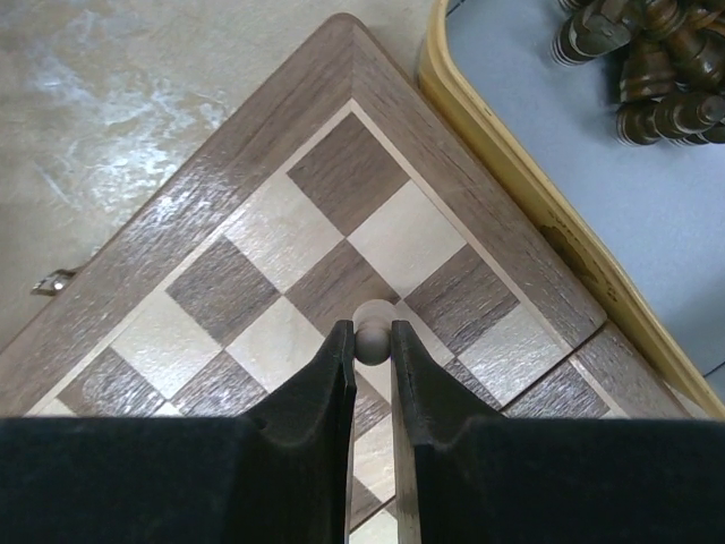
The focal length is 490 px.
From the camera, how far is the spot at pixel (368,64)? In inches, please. Depth: 6.4 in.
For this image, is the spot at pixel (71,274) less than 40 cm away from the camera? yes
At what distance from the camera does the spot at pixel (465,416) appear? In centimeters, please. About 7.6 cm from the camera.
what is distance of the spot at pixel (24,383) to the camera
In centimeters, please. That's 18.7 cm.
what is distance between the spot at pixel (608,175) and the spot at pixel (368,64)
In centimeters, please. Looks like 10.3 cm.
